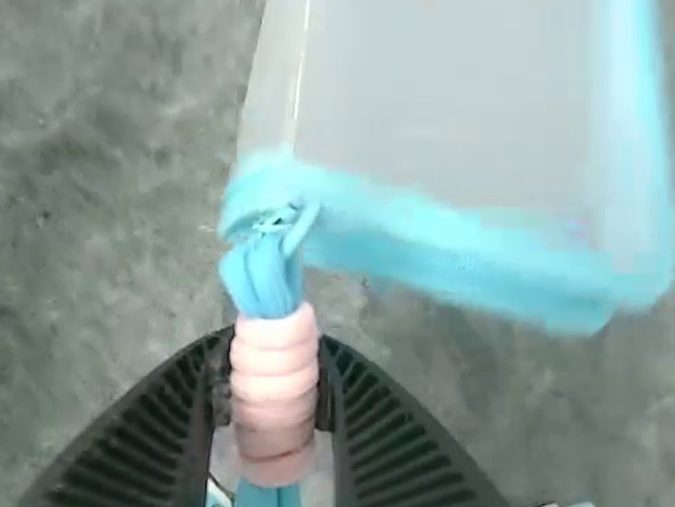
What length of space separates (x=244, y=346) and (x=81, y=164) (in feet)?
0.41

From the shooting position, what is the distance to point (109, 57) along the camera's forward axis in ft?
0.71

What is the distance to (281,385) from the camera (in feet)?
0.39

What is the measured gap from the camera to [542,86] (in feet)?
0.73

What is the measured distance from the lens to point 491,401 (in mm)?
226

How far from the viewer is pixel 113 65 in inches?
8.47

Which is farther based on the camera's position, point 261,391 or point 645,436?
point 645,436

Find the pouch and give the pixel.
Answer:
(456,99)

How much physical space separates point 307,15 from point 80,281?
11.8cm

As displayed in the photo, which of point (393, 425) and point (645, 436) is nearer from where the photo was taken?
point (393, 425)

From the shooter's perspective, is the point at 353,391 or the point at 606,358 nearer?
the point at 353,391

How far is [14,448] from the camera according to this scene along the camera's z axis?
0.663ft

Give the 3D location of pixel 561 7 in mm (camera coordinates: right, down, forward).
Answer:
(83, -92, 235)

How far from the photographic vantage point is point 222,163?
8.59 inches

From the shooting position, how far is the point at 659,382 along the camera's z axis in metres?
0.24

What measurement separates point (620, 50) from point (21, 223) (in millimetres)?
229

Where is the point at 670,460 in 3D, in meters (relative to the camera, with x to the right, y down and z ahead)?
(0.122, 0.076, 0.233)

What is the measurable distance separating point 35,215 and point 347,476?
0.16 m
